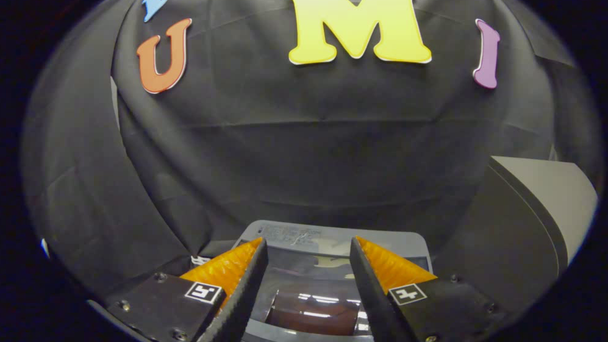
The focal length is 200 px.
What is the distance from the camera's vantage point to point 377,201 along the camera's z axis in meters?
0.653

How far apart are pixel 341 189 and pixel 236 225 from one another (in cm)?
58.3

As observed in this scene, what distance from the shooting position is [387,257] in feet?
0.357

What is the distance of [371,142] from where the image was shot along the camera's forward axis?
0.523 meters

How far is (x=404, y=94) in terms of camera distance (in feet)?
1.380

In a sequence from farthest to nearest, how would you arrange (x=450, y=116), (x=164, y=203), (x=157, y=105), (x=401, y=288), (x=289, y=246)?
(x=164, y=203) → (x=157, y=105) → (x=450, y=116) → (x=289, y=246) → (x=401, y=288)

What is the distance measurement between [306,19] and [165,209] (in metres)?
1.071

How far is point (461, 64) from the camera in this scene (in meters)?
0.317

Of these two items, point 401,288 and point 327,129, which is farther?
point 327,129

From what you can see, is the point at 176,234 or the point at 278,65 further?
the point at 176,234

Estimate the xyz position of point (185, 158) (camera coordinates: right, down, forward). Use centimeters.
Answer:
(-48.7, -5.2, 69.5)

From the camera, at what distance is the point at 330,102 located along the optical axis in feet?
1.544

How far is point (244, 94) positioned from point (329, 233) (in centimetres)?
46.2

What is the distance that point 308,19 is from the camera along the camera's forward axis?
0.331 meters

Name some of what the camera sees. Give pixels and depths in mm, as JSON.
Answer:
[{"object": "booth wall", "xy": [308, 143], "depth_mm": 559}, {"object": "grey top-loading washing machine", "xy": [339, 241], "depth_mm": 332}]

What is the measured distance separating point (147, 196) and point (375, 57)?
107.4cm

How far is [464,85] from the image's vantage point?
0.354 metres

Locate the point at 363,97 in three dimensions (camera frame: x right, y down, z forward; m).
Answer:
(0.149, -0.213, 0.447)
